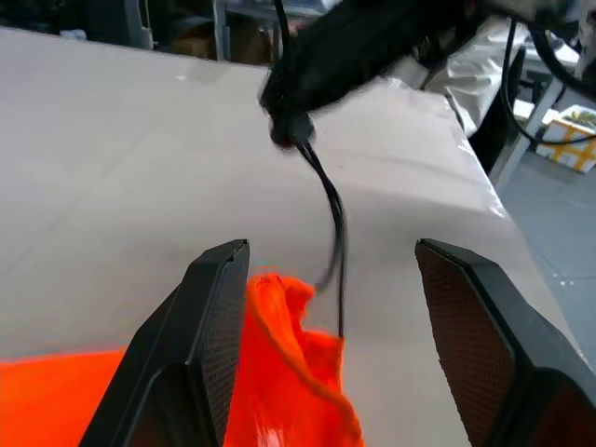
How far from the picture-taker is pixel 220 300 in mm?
71

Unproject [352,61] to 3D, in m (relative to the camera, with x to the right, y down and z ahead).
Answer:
(0.021, -0.062, 0.137)

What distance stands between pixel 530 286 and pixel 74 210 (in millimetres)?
357

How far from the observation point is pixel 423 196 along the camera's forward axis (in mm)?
353

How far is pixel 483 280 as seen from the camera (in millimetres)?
72

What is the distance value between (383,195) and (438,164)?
107 millimetres

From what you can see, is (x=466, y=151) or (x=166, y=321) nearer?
(x=166, y=321)

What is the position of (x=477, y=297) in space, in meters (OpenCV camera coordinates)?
(0.034, 0.013, 0.069)

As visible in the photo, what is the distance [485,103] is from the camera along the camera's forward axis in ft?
2.436

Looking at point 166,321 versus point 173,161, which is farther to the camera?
point 173,161

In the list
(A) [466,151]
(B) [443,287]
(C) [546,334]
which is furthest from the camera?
(A) [466,151]

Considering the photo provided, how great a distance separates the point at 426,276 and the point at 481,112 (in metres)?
0.775

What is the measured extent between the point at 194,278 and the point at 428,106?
0.572 meters

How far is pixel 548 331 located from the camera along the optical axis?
2.43 inches

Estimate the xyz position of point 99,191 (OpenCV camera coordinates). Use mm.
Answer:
(-168, -29, 308)

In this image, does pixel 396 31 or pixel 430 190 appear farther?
pixel 430 190

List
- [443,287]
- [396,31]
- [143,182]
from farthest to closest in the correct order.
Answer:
[143,182] → [396,31] → [443,287]

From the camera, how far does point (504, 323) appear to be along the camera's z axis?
0.063m

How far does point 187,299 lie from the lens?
69 mm

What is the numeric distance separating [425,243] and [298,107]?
0.248 feet

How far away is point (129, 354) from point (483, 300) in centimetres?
6.4

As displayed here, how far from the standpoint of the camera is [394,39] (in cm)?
13.7

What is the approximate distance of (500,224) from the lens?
0.332 meters
